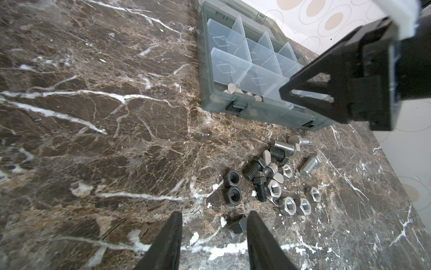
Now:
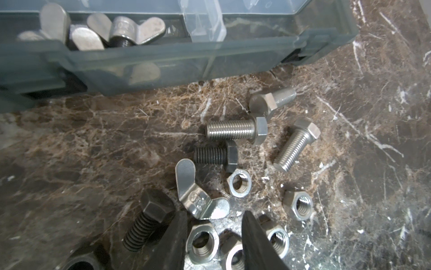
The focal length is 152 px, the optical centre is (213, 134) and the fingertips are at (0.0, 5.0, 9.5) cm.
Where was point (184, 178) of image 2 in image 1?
[267, 157]
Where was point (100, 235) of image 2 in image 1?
[233, 169]
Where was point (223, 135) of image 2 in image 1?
[281, 147]
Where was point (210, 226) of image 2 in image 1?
[278, 182]
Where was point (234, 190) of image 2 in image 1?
[285, 173]
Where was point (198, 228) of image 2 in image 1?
[273, 180]
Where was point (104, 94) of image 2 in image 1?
[237, 116]
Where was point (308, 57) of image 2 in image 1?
[314, 127]
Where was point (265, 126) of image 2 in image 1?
[299, 148]
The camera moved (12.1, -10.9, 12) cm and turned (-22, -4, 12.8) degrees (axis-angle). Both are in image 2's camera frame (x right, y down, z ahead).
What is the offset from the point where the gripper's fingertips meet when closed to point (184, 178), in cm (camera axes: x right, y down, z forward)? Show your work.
Same point in image 1: (267, 157)
Lens distortion: small
Without the rotation = (267, 157) rotated by (22, 4, -12.8) degrees = (279, 83)
Shift in x = 279 - 184 = 95 px
Pixels from centre = 279 - 213 = 66 px
Depth = (focal length × move right - pixels from centre × move ahead) / shift = (152 × 12.1 - 66 × 12) / 95 = (1839.2 - 792) / 95 = 1047.2 / 95 = 11.0 cm
Right of the camera ≈ -2.1 cm
Down from the camera ≈ 3.0 cm
From the fingertips = (right, down, depth) - fingertips = (-2.1, 3.0, 11.0) - (0.0, 5.0, 9.5) = (-2.1, -2.0, 1.5) cm
Between the fingers? no
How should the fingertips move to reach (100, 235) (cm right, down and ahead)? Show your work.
Same point in image 1: (233, 169)
Lens distortion: small
Without the rotation = (233, 169) rotated by (22, 4, -12.8) degrees = (245, 104)
Shift in x = 245 - 100 = 145 px
Pixels from centre = 245 - 213 = 32 px
Depth = (focal length × move right - pixels from centre × move ahead) / shift = (152 × 12.1 - 32 × 12) / 145 = (1839.2 - 384) / 145 = 1455.2 / 145 = 10.0 cm
Right of the camera ≈ -7.5 cm
Down from the camera ≈ 6.2 cm
From the fingertips = (right, down, depth) - fingertips = (-7.5, 6.2, 10.0) - (0.0, 5.0, 9.5) = (-7.5, 1.2, 0.5) cm
Between the fingers? no
